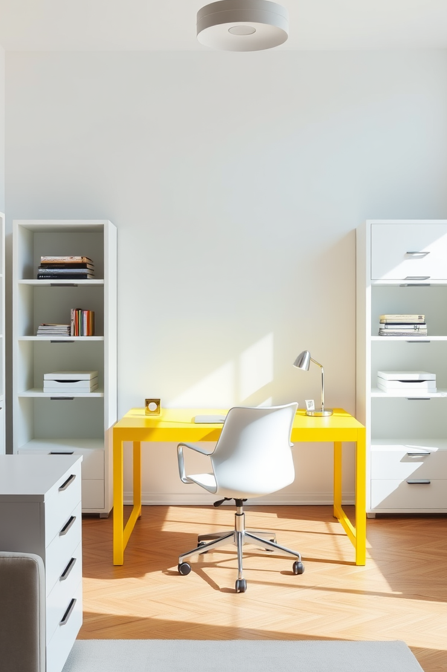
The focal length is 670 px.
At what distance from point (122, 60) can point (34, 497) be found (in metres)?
3.75

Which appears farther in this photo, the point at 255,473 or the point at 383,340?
the point at 383,340

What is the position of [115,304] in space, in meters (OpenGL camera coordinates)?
(-0.77, 0.22, -4.86)

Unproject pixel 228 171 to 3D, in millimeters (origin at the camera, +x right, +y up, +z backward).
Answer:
(34, 1188, -4911)

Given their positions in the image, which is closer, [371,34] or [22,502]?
[22,502]

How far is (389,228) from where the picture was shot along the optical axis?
4.51m

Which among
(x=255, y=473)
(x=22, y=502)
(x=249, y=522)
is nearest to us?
(x=22, y=502)

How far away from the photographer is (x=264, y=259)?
4903mm

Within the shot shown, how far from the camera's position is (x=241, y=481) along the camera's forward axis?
3398mm

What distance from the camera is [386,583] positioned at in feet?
11.1

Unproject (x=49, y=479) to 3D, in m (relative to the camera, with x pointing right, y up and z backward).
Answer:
(-0.60, -0.49, -2.32)

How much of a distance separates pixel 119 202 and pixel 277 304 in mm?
1366

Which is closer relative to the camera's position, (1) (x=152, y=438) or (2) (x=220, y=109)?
(1) (x=152, y=438)

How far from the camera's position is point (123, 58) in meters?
4.94

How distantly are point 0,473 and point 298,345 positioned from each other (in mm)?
2858

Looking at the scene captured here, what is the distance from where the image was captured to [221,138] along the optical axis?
4.91 metres

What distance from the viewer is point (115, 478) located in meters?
3.71

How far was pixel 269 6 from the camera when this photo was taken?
115 inches

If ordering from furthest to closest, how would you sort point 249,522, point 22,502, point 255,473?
1. point 249,522
2. point 255,473
3. point 22,502

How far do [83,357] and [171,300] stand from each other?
77 centimetres

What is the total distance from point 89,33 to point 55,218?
49.9 inches

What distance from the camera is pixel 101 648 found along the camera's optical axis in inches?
106

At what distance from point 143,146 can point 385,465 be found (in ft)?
9.28
